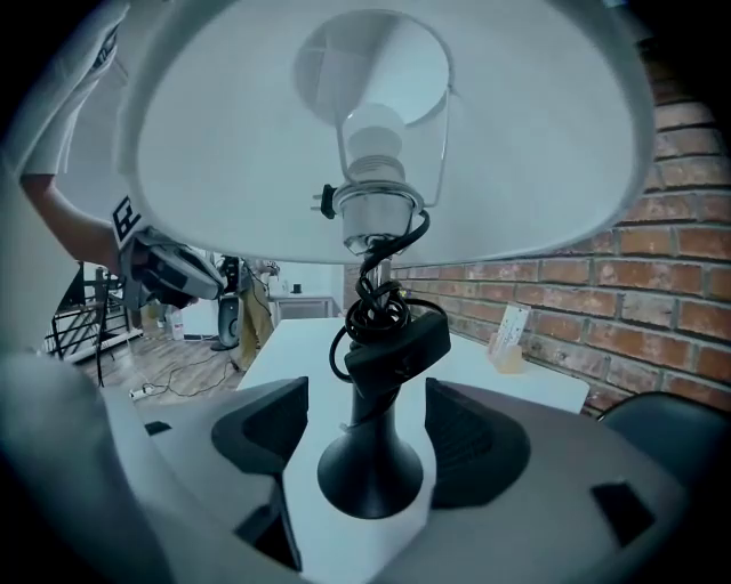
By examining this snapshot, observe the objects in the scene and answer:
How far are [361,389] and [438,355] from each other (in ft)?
0.15

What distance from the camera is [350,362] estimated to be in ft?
0.28

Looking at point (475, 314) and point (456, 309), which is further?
point (456, 309)

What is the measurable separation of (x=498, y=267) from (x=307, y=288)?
2380 mm

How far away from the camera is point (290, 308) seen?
1.92 meters

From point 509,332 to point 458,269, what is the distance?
11.38 inches

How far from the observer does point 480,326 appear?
45.4cm

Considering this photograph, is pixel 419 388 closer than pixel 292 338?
Yes

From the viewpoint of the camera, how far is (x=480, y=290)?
18.03 inches

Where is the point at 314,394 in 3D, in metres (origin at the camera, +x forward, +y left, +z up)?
(0.253, 0.084, -0.165)

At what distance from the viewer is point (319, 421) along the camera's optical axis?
0.19 m

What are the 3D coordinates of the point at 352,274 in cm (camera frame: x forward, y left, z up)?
(199.9, 16.2, 22.9)

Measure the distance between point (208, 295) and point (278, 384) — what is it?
7.48 inches

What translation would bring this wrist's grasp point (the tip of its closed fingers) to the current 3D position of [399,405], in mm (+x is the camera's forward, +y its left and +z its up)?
(125, -57, -116)

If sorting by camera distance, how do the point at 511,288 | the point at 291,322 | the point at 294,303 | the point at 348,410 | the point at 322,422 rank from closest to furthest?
the point at 322,422 → the point at 348,410 → the point at 511,288 → the point at 291,322 → the point at 294,303

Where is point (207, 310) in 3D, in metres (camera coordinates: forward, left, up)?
(1.971, 2.302, -0.246)

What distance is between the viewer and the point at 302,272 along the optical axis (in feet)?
7.93

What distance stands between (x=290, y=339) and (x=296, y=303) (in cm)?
152.4

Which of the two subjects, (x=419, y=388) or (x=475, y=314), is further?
(x=475, y=314)

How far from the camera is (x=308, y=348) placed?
0.44 metres

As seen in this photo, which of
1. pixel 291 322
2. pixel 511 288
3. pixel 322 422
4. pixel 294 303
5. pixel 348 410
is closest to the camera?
pixel 322 422

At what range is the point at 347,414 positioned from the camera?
0.695 feet

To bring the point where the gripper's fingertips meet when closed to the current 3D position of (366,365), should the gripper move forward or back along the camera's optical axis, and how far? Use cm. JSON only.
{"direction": "back", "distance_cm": 2.3}

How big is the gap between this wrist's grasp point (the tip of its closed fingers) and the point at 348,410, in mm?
164

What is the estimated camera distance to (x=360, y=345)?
0.319 ft

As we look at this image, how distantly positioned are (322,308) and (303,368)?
1760 millimetres

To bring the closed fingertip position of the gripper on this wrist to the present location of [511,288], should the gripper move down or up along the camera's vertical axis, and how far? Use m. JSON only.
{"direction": "up", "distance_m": 0.068}
